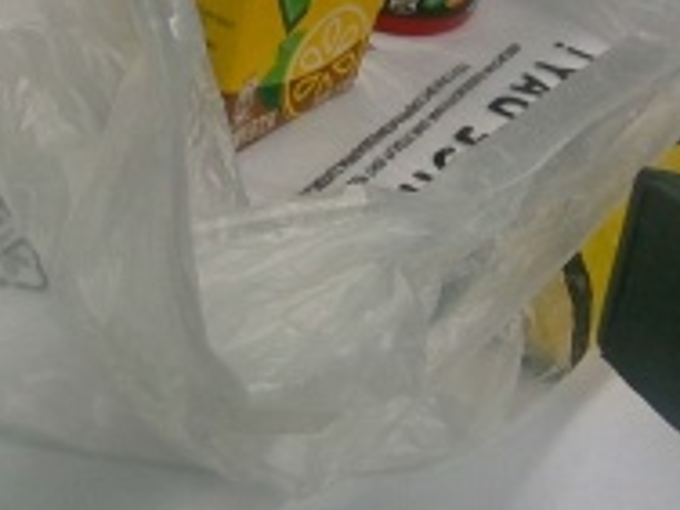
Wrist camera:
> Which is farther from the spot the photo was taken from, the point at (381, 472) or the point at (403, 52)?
point at (403, 52)
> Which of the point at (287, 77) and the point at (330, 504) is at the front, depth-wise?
point at (330, 504)
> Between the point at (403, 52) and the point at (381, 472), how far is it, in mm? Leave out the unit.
154
